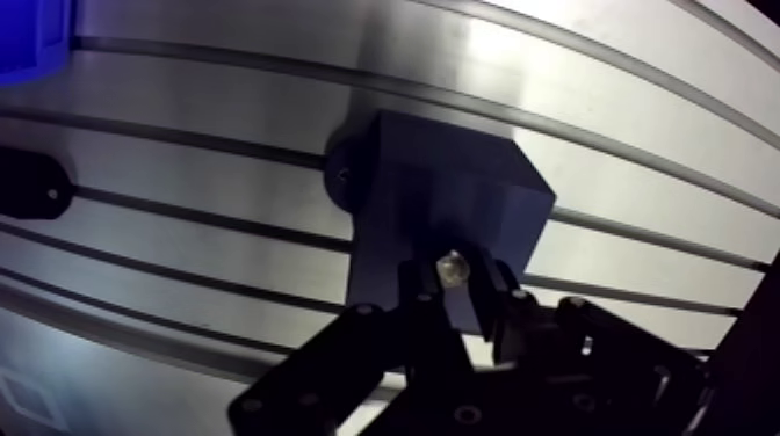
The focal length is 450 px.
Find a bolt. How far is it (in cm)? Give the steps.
Location: (450, 269)
Edge pixels: (450, 251), (455, 286)
Size in the image = √((455 - 450)² + (286 - 251)²) = 35 px
True size ≈ 1.5 cm
Depth = focal length × true size / size in the image = 450 × 1.5 / 35 = 19.3 cm
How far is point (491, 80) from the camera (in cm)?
21.6
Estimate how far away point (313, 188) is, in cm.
24.9
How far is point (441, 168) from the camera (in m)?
0.170
